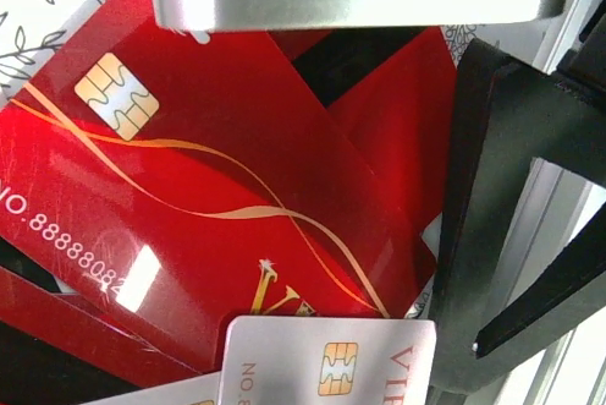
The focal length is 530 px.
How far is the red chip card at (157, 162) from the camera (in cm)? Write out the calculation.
Actual span: about 6.3 cm
Edges: (52, 61), (313, 313)
Span in pixels = sqrt((313 - 52)^2 + (313 - 61)^2) = 363 px
Depth = focal length * actual span / span in pixels = 530 * 6.3 / 363 = 9.2 cm
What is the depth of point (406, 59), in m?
0.109
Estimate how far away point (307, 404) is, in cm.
10.6
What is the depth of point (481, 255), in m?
0.112
